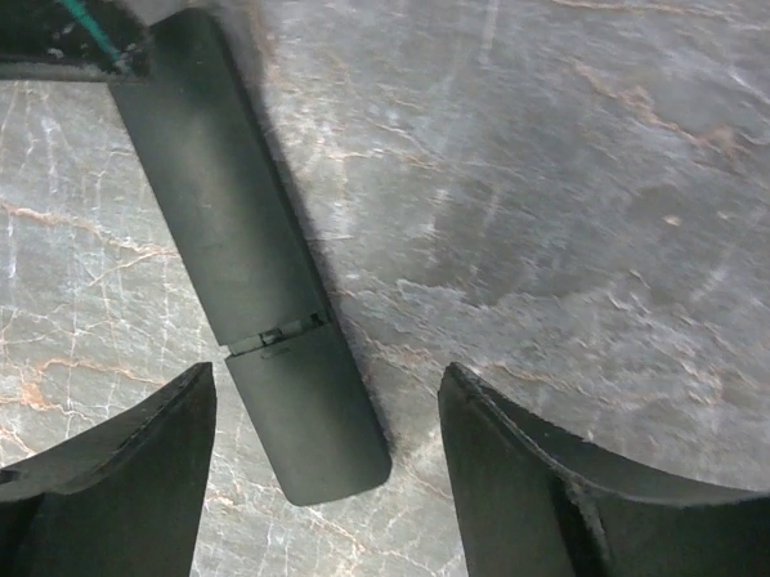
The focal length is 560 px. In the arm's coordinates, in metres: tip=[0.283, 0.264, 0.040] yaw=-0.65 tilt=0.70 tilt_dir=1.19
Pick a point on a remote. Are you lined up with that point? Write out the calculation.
Remote: at (312, 425)
Going straight down, the gripper lands at: (344, 350)
Error right in the image ≈ -0.010 m
Error up in the image ≈ -0.024 m
Image right, in the arm's axes = (cos(yaw), sin(yaw)) = (cos(-0.65), sin(-0.65)) = (0.796, -0.605)
Image up, in the arm's axes = (-sin(yaw), cos(yaw)) = (0.605, 0.796)
Move = error right · image right + error up · image up = -0.010 · (0.796, -0.605) + (-0.024) · (0.605, 0.796) = (-0.022, -0.013) m
Goal = tip + move = (0.283, 0.264) + (-0.022, -0.013) = (0.261, 0.251) m
Distance to move = √((-0.022)² + (-0.013)²) = 0.026 m
Lined up (within 0.02 m)? 0.026 ≥ 0.02, so no
